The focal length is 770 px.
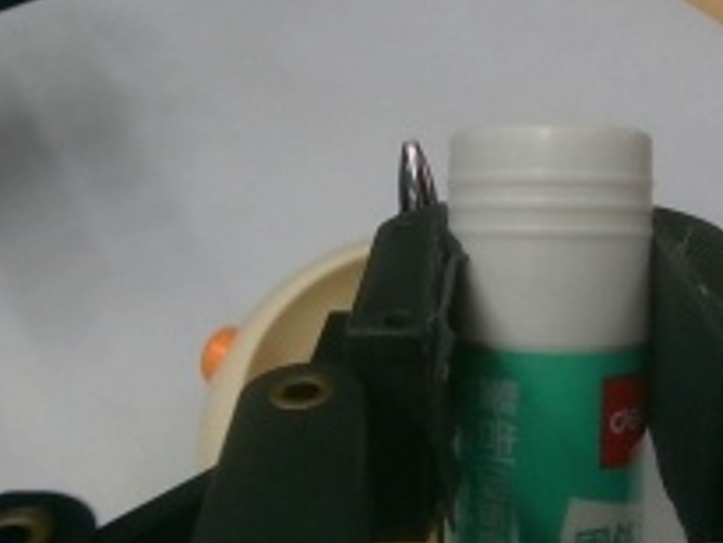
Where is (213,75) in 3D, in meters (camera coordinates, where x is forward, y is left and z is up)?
(0.405, 0.075, 0.101)

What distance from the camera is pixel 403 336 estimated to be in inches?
2.84

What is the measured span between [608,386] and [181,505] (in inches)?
1.78

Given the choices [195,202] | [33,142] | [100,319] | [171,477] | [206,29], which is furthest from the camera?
[206,29]

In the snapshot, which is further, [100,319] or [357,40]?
[357,40]

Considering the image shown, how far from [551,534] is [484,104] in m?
0.300

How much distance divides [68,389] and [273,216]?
0.104m

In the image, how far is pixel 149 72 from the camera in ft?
1.356

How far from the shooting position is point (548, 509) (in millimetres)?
85

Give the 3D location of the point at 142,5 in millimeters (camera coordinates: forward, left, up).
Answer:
(451, 123, 153)

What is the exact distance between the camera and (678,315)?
0.251 feet

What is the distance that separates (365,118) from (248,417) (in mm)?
312

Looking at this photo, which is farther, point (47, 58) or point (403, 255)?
point (47, 58)

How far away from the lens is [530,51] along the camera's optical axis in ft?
1.246

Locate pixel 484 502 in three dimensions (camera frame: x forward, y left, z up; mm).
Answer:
(89, -14, -27)

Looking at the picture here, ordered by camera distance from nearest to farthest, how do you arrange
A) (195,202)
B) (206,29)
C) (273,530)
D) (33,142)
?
(273,530) → (195,202) → (33,142) → (206,29)

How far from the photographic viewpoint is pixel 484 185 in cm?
8.3

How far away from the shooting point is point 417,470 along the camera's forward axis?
7.6 centimetres

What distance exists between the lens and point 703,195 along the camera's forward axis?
0.309 metres

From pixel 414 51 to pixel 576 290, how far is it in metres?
0.333

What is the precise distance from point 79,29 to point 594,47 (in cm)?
28.4

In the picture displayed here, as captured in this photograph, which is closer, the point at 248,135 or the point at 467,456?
the point at 467,456

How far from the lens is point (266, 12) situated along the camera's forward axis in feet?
1.418
